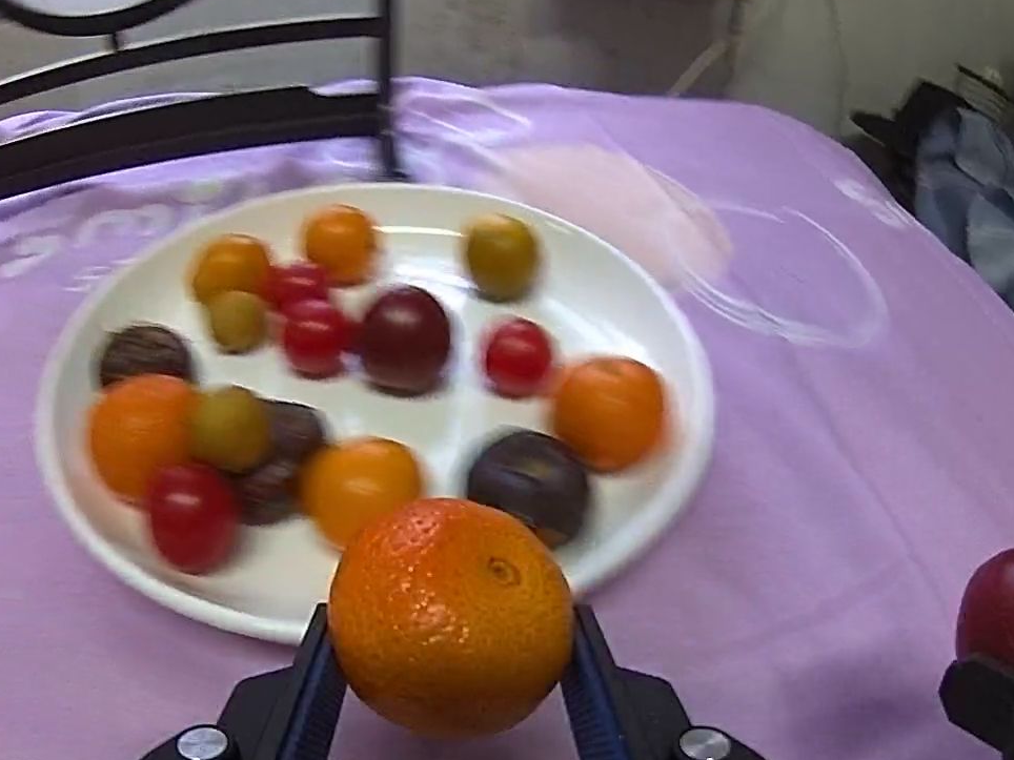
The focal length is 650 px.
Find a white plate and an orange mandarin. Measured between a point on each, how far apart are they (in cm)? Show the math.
White plate: at (656, 530), depth: about 18.0 cm
Orange mandarin: at (451, 616), depth: about 9.7 cm
Difference across the image: about 6.0 cm
Depth difference = 18.0 - 9.7 = 8.3 cm
Distance = sqrt(difference across the image^2 + depth difference^2) = sqrt(6.0^2 + 8.3^2) = 10.2 cm
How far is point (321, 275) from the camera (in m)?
0.269
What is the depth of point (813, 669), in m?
0.190
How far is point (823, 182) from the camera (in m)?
0.422
